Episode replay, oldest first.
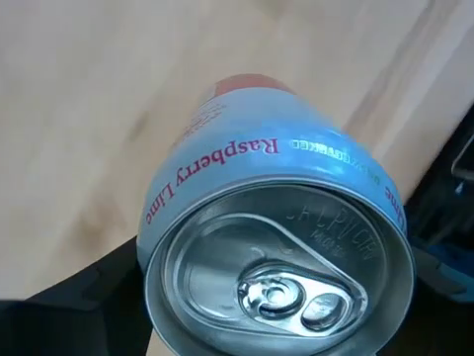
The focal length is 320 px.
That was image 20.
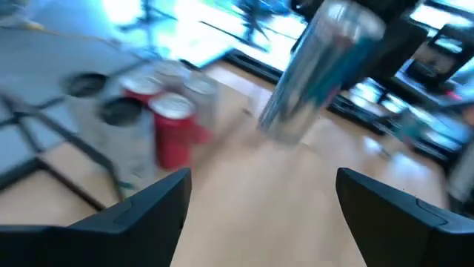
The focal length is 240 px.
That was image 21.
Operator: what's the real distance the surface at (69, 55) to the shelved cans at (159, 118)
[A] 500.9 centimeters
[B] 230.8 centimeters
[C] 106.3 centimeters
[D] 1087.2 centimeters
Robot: B
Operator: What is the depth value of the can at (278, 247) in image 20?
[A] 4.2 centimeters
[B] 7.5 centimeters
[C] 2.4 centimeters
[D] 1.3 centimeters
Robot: B
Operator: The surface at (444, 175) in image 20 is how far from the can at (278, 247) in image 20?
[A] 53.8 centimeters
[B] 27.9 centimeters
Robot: B
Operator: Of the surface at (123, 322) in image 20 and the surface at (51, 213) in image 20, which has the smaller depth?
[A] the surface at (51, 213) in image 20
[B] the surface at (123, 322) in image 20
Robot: B
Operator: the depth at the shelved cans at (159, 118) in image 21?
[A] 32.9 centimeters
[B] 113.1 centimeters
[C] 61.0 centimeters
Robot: A
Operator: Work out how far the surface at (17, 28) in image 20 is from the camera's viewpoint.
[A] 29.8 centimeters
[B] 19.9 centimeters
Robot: B
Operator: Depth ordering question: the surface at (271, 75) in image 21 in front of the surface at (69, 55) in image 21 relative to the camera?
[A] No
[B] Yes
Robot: B
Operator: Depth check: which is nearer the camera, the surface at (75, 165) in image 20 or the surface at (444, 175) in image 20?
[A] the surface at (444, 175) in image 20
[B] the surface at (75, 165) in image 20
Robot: B
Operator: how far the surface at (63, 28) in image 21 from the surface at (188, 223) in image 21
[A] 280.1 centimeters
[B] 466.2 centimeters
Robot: A
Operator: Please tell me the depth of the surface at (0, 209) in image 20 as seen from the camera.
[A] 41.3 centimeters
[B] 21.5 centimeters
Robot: B
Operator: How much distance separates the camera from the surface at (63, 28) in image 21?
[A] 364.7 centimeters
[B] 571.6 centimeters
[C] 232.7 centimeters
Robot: C
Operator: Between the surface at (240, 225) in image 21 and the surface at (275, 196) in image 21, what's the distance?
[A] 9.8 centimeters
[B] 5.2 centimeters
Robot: A
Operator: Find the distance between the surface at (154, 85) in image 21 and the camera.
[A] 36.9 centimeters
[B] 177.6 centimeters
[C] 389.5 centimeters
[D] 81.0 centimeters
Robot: A
